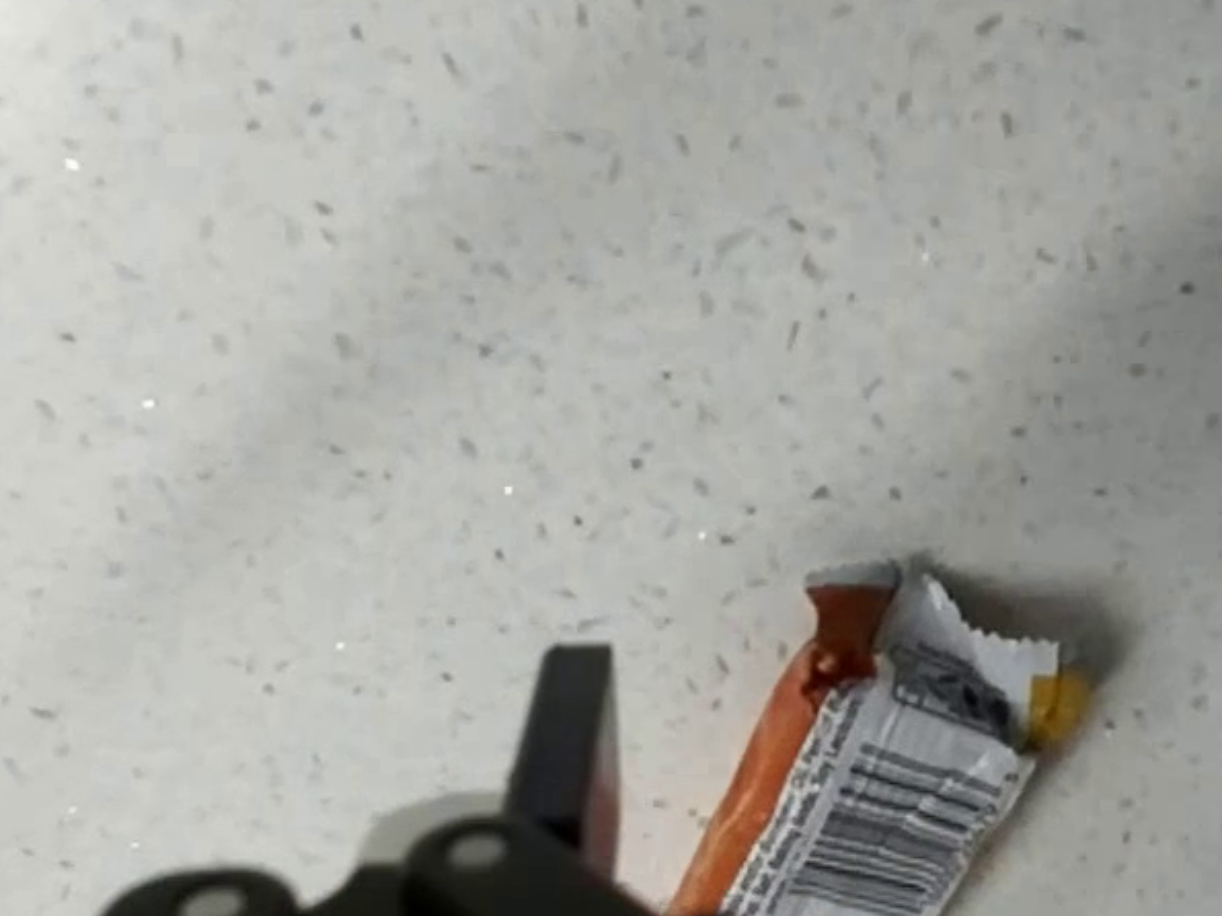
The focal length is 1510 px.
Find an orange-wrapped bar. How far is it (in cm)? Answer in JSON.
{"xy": [873, 814], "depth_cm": 25.0}
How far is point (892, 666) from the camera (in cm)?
24.2
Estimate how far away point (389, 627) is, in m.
0.26
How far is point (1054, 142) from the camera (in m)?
0.21
